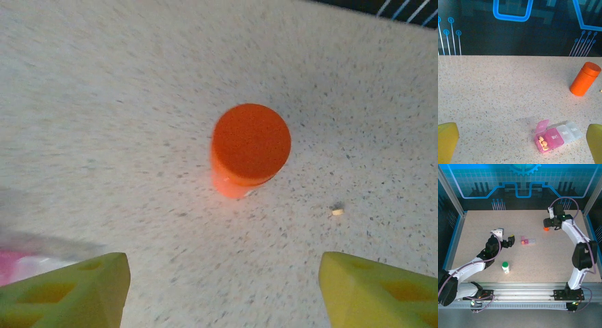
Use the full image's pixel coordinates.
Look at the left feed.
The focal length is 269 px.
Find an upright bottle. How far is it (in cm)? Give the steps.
Location: (250, 142)
Opposite edges: (217, 121), (271, 177)
Span in the image = sqrt((271 - 217)**2 + (177 - 121)**2) = 78 px
True span ~ 4.9 cm
Distance = focal length * true span / span in the image = 269 * 4.9 / 78 = 16.9 cm
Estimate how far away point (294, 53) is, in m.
0.31
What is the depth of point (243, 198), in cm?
26.8
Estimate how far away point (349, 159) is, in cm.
28.1
